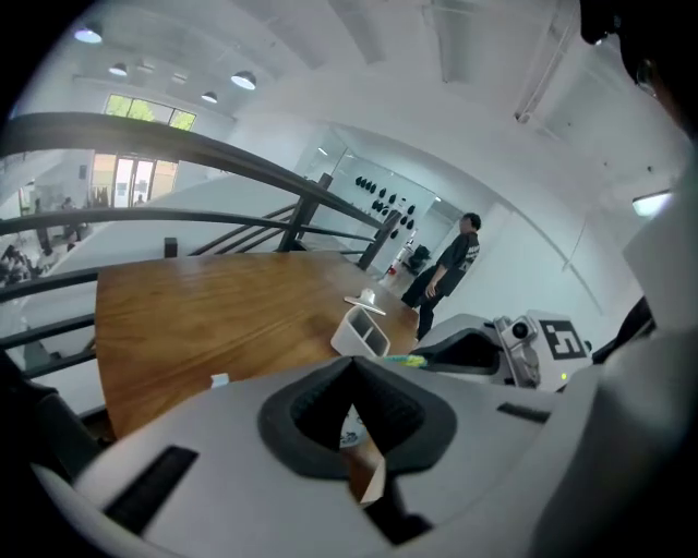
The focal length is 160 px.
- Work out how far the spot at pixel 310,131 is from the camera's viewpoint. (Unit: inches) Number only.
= 104.0
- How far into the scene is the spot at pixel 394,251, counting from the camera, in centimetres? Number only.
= 394.7
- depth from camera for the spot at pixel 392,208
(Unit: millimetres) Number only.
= 3819
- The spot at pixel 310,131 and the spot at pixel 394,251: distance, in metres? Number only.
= 3.276
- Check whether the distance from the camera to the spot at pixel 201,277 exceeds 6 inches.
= yes
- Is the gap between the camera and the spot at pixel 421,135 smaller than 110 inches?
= yes
